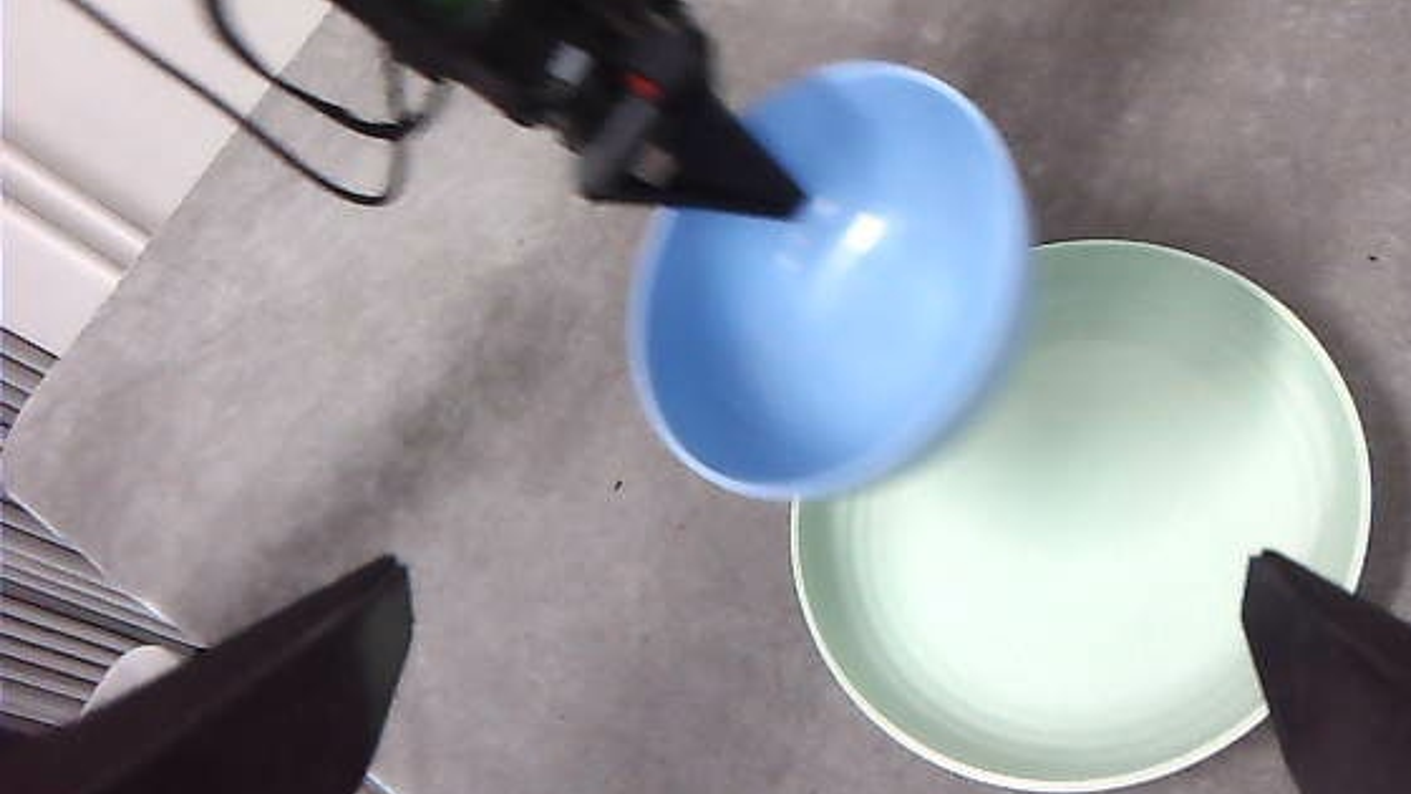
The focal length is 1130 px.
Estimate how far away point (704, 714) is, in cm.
43.5
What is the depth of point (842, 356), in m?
0.392
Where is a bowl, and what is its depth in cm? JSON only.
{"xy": [830, 286], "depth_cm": 40.5}
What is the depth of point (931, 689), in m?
0.394
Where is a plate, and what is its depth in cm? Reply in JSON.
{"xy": [1107, 545], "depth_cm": 39.5}
